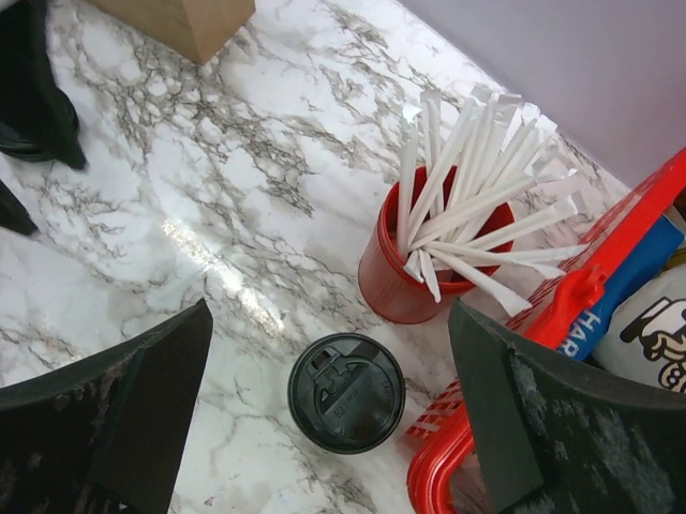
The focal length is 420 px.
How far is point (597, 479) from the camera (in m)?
0.064
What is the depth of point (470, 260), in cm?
33.7
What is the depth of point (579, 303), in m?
0.224
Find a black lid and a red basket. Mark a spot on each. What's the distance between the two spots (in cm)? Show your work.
Black lid: pixel (346, 386), depth ≈ 31.5 cm
Red basket: pixel (442, 438), depth ≈ 19.9 cm
Difference across the image ≈ 4.6 cm
Depth difference = 31.5 - 19.9 = 11.6 cm
Straight-line distance = √(difference across the image² + depth difference²) = √(4.6² + 11.6²) = 12.5 cm
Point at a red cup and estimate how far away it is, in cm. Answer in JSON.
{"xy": [403, 300], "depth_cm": 37.2}
